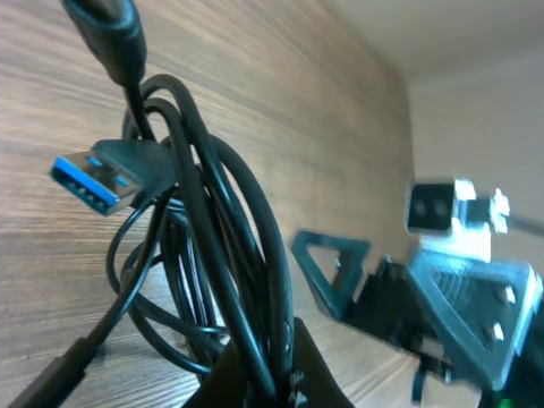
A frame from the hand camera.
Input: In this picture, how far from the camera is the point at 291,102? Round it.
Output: The depth is 20in.
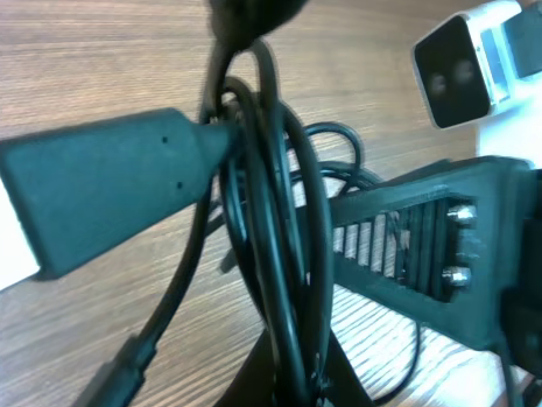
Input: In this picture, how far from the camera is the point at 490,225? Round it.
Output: The depth is 5in.
